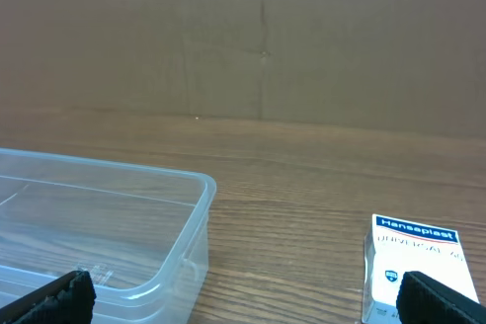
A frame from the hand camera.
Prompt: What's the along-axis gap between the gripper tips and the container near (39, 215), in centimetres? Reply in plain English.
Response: 23.4 cm ahead.

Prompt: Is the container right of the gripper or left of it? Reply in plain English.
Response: I'm going with left.

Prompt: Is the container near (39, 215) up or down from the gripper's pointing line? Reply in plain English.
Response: It's down in the gripper's frame.

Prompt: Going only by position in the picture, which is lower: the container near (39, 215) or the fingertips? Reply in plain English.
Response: In the picture, the fingertips appear lower than the container near (39, 215).

